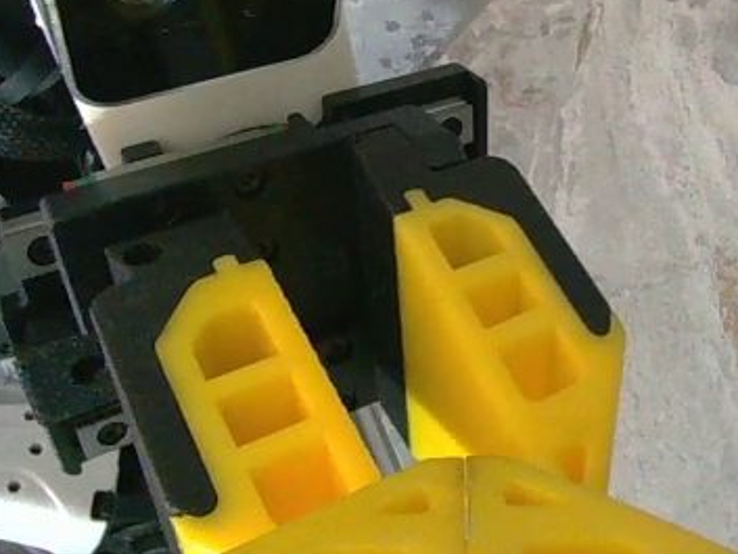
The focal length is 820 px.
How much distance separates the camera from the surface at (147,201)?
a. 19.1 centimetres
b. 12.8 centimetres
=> b
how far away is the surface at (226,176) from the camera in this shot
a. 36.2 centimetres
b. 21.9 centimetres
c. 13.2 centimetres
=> c
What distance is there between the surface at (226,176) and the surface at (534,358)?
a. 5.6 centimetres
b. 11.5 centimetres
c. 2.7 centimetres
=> a
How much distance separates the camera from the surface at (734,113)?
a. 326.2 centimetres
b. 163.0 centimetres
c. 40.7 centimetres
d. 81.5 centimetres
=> c
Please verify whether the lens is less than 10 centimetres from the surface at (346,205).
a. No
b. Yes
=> a
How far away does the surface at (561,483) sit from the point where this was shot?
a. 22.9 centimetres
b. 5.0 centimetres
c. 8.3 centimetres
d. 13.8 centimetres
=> c
